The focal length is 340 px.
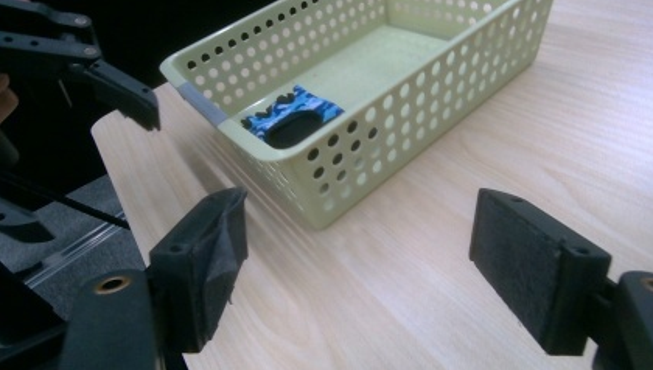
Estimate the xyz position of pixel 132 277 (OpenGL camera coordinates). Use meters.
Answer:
(-0.037, -0.018, -0.064)

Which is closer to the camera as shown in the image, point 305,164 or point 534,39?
point 305,164

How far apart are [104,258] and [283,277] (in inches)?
48.33

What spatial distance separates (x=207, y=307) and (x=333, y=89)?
12.62 inches

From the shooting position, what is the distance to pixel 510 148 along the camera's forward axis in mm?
254

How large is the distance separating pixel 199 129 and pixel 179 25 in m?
0.86

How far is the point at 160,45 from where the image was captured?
1051 millimetres

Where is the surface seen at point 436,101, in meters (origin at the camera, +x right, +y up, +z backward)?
(0.079, 0.060, -0.244)

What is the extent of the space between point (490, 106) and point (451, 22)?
5.33 inches

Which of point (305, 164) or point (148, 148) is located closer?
point (305, 164)

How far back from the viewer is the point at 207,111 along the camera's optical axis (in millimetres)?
228

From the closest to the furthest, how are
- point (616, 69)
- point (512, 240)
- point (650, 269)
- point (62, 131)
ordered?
point (512, 240), point (650, 269), point (616, 69), point (62, 131)

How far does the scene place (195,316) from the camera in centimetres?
6.7

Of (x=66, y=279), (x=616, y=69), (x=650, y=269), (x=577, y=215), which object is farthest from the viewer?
(x=66, y=279)

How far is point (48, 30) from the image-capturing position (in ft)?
0.59

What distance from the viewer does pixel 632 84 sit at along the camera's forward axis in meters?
0.27

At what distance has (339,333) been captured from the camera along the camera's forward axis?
19.3 cm

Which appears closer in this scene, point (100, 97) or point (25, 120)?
point (100, 97)

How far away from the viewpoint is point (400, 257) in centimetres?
21.6

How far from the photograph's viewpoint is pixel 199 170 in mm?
324

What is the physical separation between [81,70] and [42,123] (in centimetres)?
137.8

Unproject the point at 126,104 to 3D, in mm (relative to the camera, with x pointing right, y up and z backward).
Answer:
(-110, 44, -186)

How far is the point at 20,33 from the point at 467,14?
0.37 m
